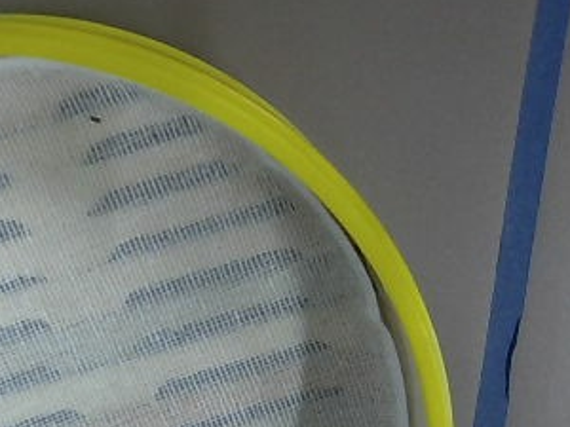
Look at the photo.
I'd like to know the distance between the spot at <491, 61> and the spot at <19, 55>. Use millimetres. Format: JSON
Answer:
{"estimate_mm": 136}
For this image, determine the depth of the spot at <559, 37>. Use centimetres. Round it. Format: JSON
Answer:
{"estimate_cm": 26}
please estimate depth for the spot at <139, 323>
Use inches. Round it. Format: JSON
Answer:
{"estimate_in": 10}
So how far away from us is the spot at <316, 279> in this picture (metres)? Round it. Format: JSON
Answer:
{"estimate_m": 0.25}
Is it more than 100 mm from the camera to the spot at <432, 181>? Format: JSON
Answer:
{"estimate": true}
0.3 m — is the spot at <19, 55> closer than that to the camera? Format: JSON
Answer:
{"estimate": true}
